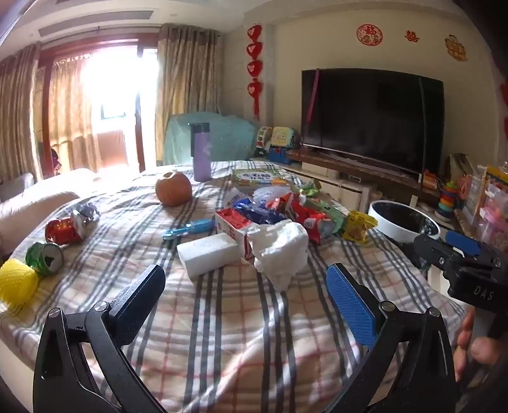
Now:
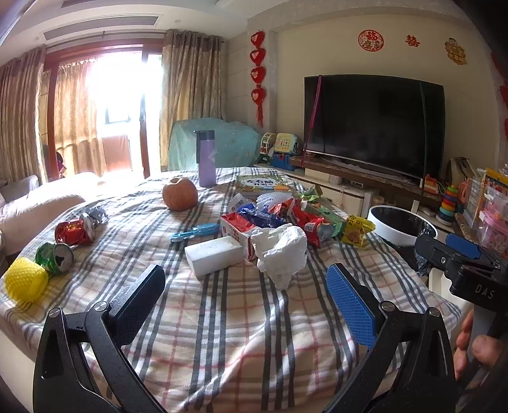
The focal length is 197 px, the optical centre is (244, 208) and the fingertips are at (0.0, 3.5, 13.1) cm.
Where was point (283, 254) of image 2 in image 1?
[282, 253]
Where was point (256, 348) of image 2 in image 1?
[254, 356]
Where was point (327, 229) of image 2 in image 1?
[327, 225]
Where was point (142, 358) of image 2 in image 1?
[133, 366]
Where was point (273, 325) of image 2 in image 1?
[272, 331]
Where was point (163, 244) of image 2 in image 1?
[155, 242]
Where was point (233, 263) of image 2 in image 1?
[229, 262]
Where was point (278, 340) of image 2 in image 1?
[278, 346]
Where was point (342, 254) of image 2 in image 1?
[344, 252]
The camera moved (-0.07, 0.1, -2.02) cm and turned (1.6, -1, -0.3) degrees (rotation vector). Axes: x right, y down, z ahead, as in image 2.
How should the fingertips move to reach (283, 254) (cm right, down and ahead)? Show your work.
In image 1: (282, 253)
Lens distortion: small
With the camera's turn undone = (282, 253) rotated by (-1.6, 1, 0.3) degrees = (286, 259)
Disparity in y = 259 − 254 = 5 px, too small to triangulate
Depth ≈ 23.8 cm
Right of the camera ≈ 4.8 cm
Down from the camera ≈ 5.7 cm
From the fingertips = (right, down, depth) − fingertips = (4.8, 5.7, 23.8) − (0.0, 3.5, 13.1) = (4.8, 2.2, 10.7) cm
Between the fingers? no
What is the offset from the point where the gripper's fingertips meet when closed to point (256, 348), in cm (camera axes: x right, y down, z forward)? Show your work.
In image 1: (254, 356)
Lens distortion: too large to triangulate
Depth ≈ 15.7 cm
Right of the camera ≈ 1.2 cm
Down from the camera ≈ 13.7 cm
From the fingertips = (right, down, depth) − fingertips = (1.2, 13.7, 15.7) − (0.0, 3.5, 13.1) = (1.2, 10.2, 2.6) cm
Between the fingers? no
